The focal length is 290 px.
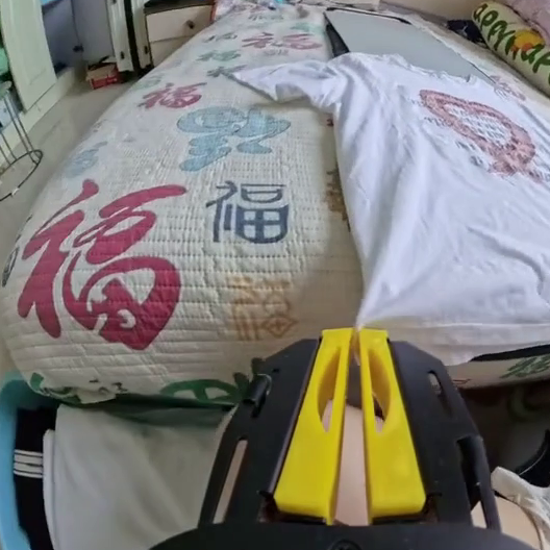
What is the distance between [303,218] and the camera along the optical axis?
383mm

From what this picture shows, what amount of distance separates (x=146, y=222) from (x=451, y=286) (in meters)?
0.401

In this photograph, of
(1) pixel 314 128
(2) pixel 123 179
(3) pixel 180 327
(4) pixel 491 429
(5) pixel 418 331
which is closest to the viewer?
(5) pixel 418 331

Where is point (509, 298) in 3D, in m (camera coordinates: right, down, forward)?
(0.321, 0.022, 0.317)

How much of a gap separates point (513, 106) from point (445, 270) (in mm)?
885

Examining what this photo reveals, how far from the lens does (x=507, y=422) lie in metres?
0.777

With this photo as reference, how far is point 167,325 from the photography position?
0.354 metres

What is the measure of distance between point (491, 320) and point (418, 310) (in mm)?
121

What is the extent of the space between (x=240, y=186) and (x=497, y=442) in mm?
1169

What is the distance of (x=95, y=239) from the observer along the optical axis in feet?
1.193

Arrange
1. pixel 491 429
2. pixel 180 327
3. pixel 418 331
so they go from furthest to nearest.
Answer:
pixel 491 429, pixel 180 327, pixel 418 331

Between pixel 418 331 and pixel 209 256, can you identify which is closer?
pixel 418 331

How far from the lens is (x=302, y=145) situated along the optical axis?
50.8cm

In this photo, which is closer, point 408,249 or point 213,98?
point 408,249

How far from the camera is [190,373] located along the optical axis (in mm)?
394

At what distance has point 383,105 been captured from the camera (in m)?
0.570

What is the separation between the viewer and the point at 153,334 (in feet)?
1.169

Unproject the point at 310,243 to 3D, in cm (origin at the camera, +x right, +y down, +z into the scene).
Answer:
(4.3, -4.0, 36.2)

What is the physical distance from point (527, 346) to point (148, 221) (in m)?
0.559

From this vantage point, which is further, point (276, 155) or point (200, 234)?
point (276, 155)

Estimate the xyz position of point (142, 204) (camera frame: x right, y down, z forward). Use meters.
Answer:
(-0.188, -0.100, 0.397)

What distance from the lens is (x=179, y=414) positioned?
22.78 inches

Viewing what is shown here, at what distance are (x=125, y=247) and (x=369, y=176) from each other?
353mm
